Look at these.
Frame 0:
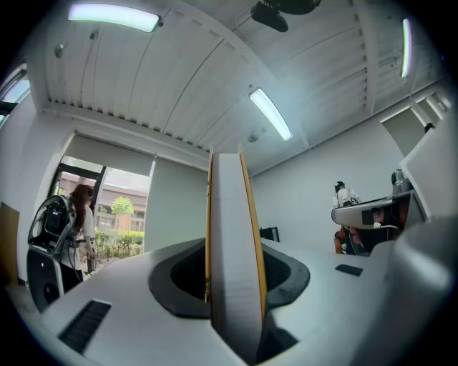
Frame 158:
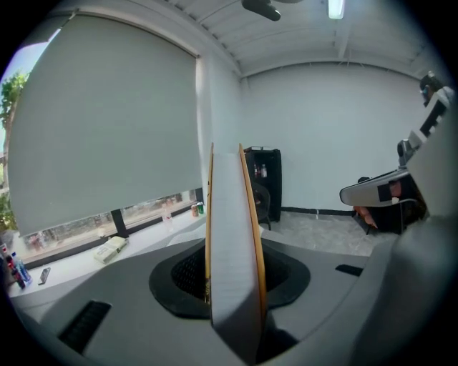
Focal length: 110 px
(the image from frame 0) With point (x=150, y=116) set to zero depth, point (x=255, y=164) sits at 1.86 m.
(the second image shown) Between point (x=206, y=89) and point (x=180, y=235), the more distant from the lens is point (x=206, y=89).
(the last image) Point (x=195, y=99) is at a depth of 1.07 m.
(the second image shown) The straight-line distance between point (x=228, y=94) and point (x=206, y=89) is 0.47 m.
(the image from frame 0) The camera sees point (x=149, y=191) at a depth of 1.59 m.
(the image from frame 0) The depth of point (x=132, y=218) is 1.32 m.
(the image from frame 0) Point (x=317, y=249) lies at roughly 1.79 m from the camera.
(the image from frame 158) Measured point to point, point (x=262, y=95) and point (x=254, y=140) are 0.92 m apart.
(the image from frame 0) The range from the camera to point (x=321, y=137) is 2.09 m.
